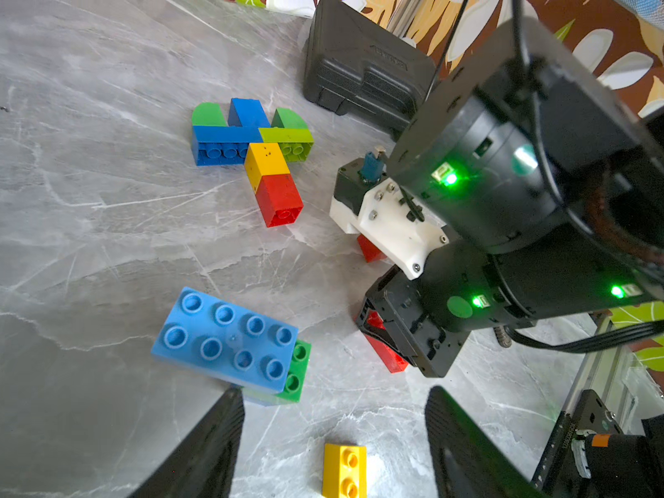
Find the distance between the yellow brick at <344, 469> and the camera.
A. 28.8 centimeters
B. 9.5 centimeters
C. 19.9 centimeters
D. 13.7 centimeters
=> C
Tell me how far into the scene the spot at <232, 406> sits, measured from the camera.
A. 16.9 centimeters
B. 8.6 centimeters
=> B
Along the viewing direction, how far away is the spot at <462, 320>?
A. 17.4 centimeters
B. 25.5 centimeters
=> A
